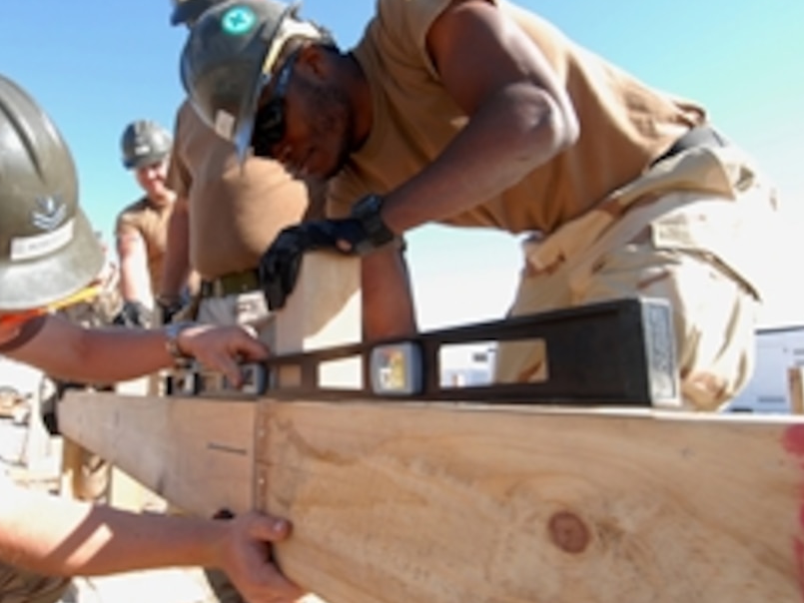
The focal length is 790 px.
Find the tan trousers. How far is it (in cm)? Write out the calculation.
Location: (665, 262)
Endpoints: (498, 348), (772, 225)
Size in the image = sqrt((772 - 498)^2 + (348 - 225)^2) = 300 px
Real size: about 44.1 cm
Distance = focal length * real size / size in the image = 790 * 44.1 / 300 = 116.1 cm
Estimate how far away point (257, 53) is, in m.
1.28
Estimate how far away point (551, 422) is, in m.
0.55
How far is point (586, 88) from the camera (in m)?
1.21
